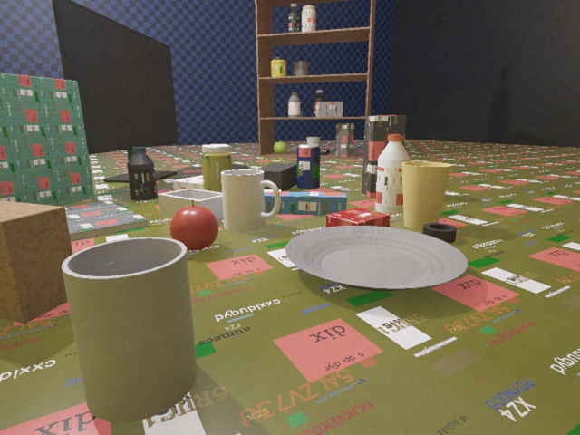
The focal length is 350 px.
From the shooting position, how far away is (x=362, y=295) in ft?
1.248

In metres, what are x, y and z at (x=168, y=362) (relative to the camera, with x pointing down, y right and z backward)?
(0.092, -0.077, -0.224)

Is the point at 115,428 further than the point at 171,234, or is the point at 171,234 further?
the point at 171,234

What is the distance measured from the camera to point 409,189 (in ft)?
1.986

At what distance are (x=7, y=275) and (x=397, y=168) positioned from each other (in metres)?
0.621

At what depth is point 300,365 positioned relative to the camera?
27.1cm

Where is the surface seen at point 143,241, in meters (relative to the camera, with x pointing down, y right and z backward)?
(0.018, -0.109, -0.263)

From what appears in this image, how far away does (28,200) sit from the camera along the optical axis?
75.5 centimetres

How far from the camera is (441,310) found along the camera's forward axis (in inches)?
13.78

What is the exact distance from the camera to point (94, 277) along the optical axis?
196 millimetres

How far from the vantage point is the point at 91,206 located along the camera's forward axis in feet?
2.459

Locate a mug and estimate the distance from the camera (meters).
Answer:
(132, 326), 0.206 meters

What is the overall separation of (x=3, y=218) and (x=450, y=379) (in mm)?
392

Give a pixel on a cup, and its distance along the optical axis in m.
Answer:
(423, 192), 0.590 m

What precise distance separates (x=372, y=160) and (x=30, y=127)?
0.755 metres

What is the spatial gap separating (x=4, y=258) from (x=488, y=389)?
407 millimetres

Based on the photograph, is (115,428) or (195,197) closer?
(115,428)

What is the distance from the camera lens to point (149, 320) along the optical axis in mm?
210

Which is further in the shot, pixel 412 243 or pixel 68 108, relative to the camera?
pixel 68 108
